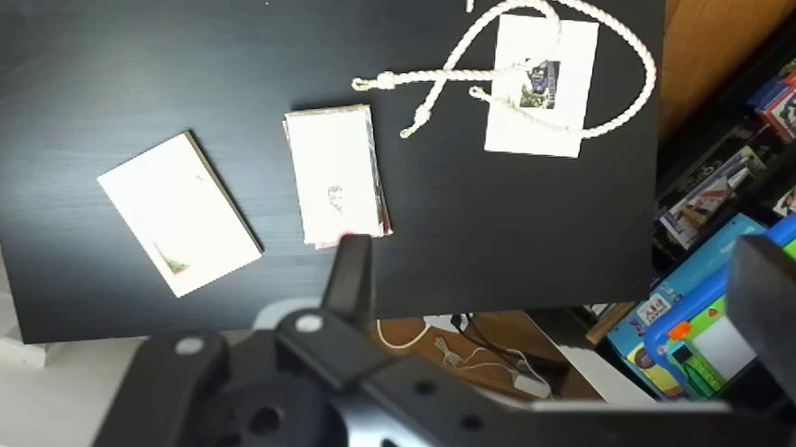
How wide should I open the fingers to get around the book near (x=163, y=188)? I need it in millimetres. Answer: 141 millimetres.
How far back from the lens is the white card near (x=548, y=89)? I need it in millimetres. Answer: 882 millimetres.
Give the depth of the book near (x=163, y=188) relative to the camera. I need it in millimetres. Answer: 883 millimetres.
